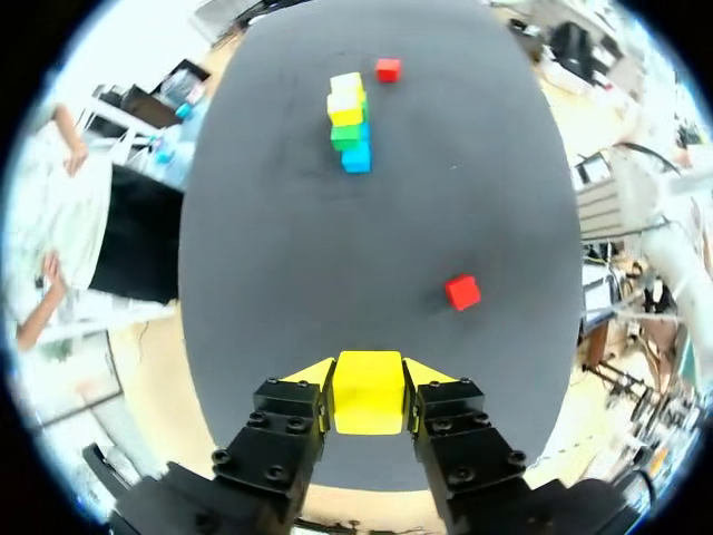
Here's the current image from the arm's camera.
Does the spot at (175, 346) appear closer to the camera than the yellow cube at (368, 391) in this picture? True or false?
False
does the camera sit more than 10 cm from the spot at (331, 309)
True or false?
True
